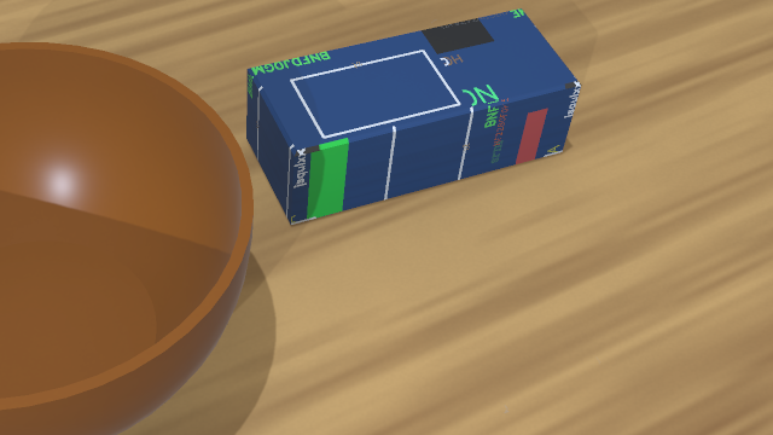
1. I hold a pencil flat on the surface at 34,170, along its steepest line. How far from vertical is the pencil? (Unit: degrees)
33
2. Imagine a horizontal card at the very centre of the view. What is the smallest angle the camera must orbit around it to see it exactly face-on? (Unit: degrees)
42
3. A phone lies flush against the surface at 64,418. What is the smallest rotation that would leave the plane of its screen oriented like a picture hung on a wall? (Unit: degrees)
4
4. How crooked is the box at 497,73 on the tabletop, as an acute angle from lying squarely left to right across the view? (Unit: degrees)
24
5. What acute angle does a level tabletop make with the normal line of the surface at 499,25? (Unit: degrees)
90
